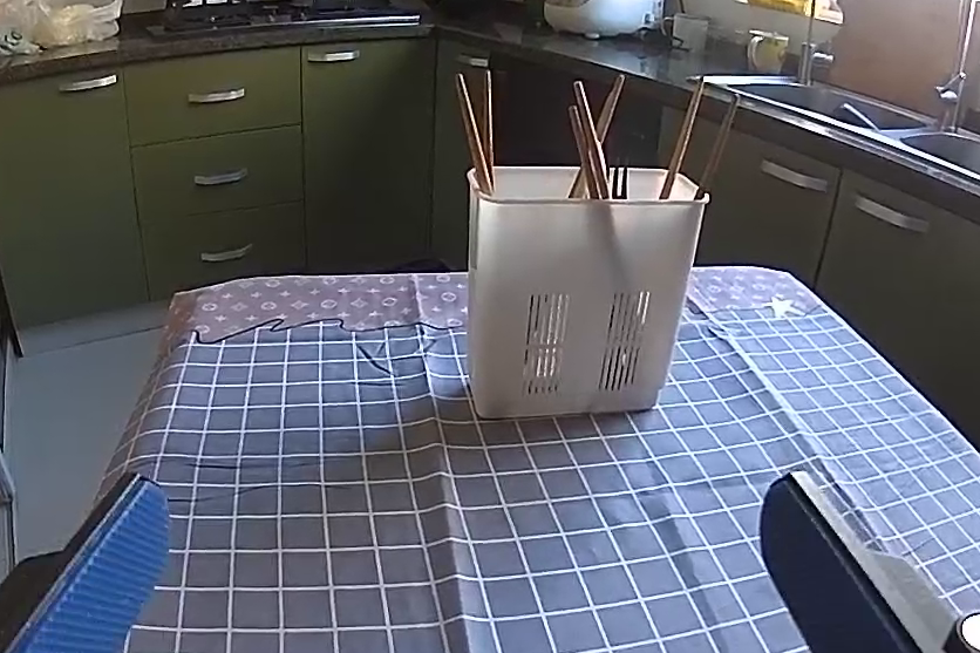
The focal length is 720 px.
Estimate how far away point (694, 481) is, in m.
0.424
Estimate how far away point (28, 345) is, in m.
1.720
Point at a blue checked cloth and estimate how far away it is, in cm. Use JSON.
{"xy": [470, 630], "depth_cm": 32.1}
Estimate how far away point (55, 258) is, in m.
1.669
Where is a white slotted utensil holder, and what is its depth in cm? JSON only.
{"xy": [584, 292], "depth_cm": 43.8}
